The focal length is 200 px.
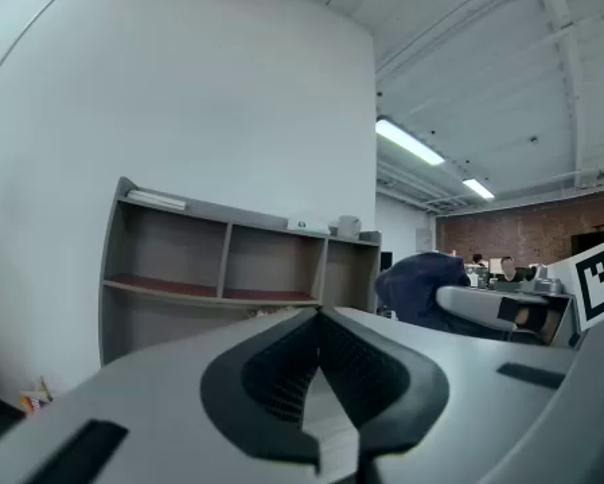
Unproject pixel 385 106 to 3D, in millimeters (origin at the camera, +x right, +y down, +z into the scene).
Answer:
(1006, -1617, 1977)

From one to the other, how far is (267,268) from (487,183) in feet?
16.185

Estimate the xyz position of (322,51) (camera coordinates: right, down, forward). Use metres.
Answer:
(0.098, -1.095, 0.856)

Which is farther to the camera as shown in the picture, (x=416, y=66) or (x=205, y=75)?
(x=416, y=66)

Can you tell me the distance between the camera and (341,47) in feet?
3.011

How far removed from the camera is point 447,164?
2882 mm

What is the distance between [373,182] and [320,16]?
49.30 inches

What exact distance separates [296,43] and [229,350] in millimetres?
1323

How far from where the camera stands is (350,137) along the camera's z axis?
0.908m

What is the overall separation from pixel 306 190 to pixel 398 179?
3456 millimetres

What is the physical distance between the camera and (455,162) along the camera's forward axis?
278.5 centimetres

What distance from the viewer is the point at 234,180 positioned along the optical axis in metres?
0.683

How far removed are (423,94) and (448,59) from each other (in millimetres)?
517

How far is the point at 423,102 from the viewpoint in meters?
1.758

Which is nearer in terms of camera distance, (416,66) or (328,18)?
(328,18)

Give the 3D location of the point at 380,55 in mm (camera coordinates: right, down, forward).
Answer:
(717, -1728, 1320)

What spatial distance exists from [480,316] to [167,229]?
0.742 m

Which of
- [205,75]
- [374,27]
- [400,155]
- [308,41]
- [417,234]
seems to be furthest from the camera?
[417,234]

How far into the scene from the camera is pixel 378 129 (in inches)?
69.92

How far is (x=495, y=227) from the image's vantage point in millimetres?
3670

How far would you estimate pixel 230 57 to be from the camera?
652mm

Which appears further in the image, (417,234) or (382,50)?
(417,234)

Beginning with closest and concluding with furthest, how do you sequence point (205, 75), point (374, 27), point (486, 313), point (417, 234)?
point (486, 313), point (205, 75), point (374, 27), point (417, 234)
